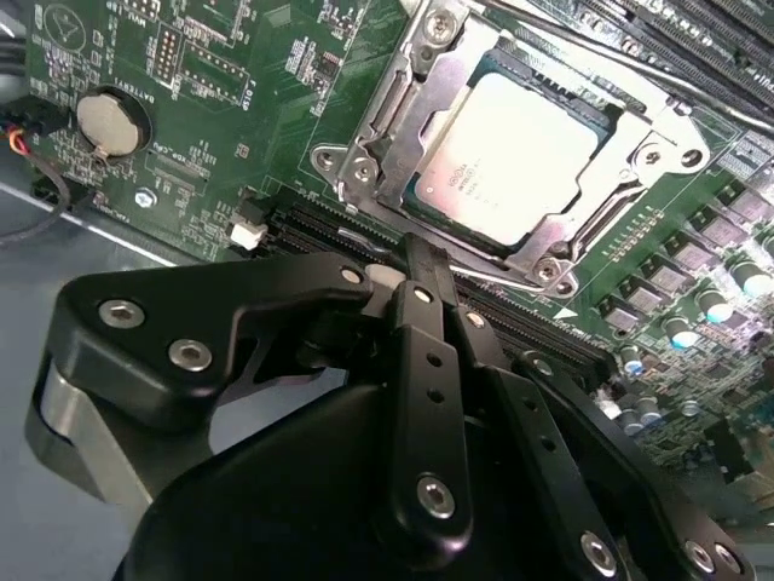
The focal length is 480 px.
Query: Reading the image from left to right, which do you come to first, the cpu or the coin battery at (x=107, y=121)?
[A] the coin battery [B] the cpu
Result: A
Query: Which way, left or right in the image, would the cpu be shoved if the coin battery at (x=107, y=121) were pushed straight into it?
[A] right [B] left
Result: A
